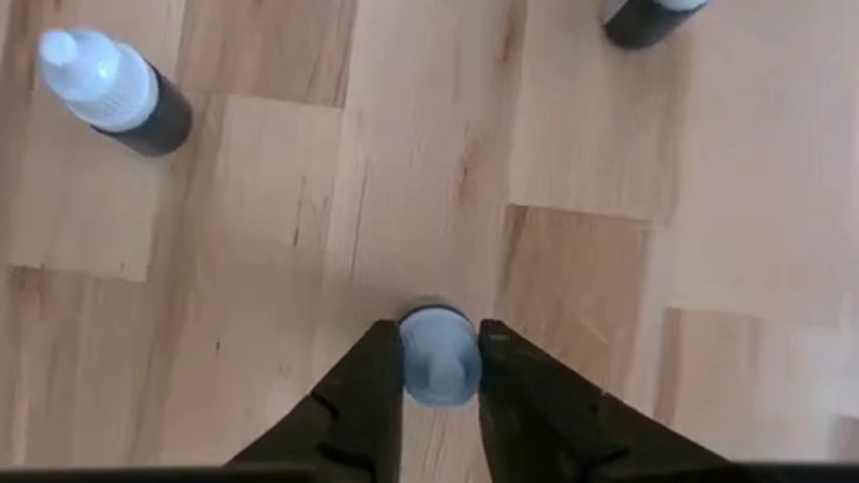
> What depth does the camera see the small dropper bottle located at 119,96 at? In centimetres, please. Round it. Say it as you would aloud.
Eleven centimetres
